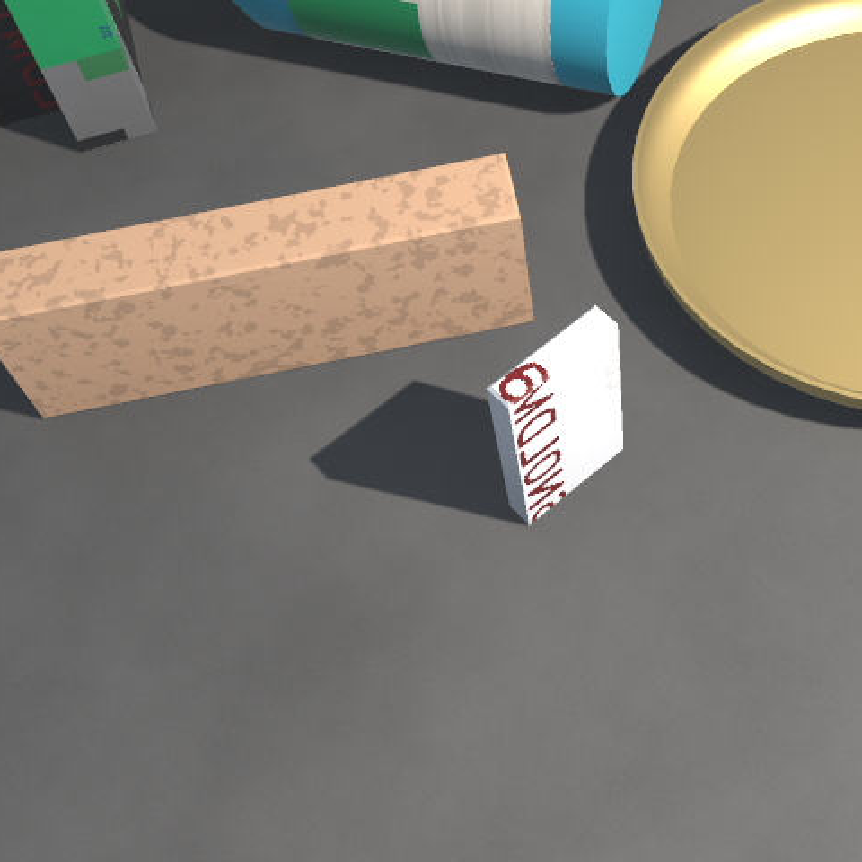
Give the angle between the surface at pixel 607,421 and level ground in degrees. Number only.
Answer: 90
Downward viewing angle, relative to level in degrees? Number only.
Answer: 58
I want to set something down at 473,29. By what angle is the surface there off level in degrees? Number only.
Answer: 86
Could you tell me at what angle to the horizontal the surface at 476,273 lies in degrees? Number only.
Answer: 90
